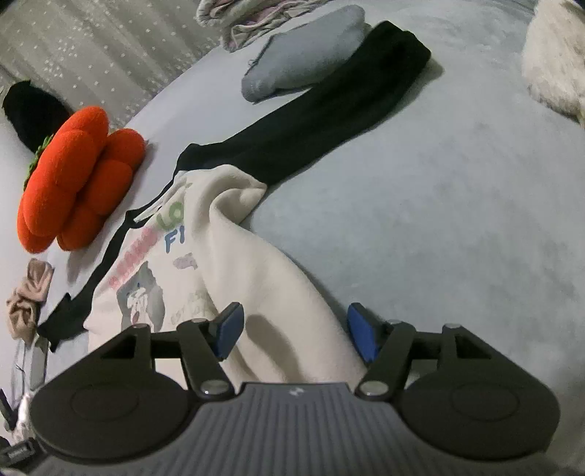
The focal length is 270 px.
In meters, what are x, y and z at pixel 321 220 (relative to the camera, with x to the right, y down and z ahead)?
(0.019, -0.016, 0.198)

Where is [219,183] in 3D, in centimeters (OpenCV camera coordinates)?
(-6.8, -5.4, 23.6)

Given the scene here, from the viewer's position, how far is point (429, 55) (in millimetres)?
204

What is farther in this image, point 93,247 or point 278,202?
point 93,247

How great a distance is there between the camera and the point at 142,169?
20.35 inches

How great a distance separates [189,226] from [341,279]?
5.39 inches

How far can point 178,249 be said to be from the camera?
0.27 m

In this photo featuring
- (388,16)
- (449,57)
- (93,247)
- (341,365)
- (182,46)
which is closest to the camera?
(341,365)

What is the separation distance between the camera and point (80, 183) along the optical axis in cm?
40.5

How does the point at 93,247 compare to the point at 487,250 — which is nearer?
the point at 487,250

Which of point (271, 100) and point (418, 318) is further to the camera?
point (271, 100)

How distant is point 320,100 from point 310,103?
15 mm

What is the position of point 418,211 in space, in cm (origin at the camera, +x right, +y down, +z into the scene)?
(7.9, -2.0, 16.2)

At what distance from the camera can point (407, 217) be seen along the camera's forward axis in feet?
0.54

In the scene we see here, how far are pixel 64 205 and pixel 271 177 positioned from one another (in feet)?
1.47

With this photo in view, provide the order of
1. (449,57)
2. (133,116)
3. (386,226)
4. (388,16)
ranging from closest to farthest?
1. (386,226)
2. (449,57)
3. (388,16)
4. (133,116)

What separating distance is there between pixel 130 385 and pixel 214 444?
29 mm

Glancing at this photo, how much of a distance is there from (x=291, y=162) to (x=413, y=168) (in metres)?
0.11

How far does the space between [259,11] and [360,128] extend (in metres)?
0.79

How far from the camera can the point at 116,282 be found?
31.1 centimetres

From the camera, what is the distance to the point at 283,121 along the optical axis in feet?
0.90

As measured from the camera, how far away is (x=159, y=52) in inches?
61.80

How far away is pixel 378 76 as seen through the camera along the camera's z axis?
218mm
